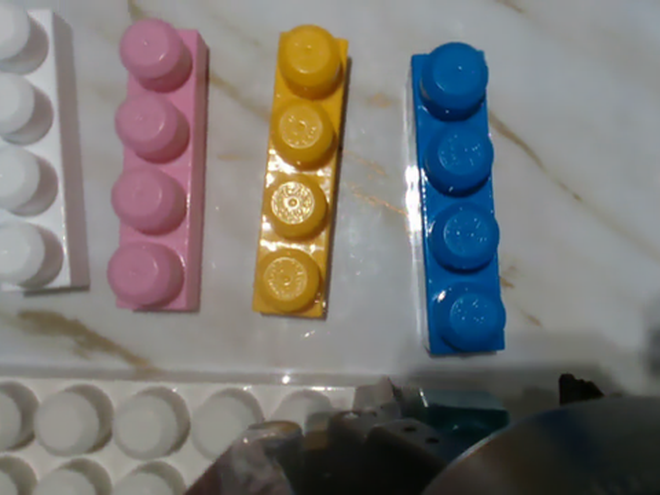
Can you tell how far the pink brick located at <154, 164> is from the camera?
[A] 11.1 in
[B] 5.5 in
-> [A]
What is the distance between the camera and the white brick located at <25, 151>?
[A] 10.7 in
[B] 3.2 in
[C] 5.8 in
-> [A]
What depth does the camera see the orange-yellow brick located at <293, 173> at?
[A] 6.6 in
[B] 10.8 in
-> [B]
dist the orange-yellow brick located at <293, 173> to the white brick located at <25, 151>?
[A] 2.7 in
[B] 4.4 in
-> [B]
